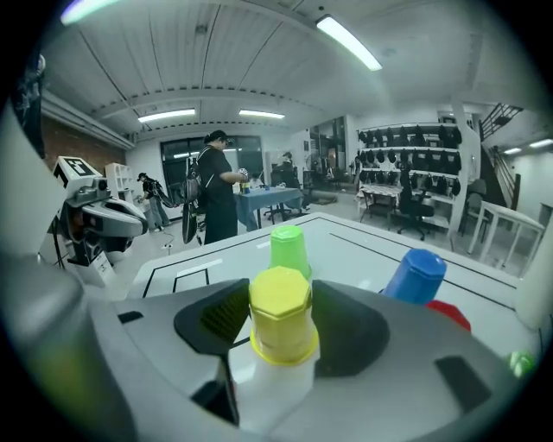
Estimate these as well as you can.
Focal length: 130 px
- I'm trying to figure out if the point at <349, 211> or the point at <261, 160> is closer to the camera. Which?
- the point at <349, 211>
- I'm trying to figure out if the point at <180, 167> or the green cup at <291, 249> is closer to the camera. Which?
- the green cup at <291, 249>
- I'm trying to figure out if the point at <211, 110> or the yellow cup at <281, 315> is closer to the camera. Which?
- the yellow cup at <281, 315>
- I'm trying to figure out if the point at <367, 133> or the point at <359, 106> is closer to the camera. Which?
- the point at <367, 133>
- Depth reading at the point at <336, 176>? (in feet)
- 13.7 feet
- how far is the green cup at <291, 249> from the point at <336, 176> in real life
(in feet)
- 15.3 feet
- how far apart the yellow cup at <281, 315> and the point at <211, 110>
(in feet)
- 13.9 feet
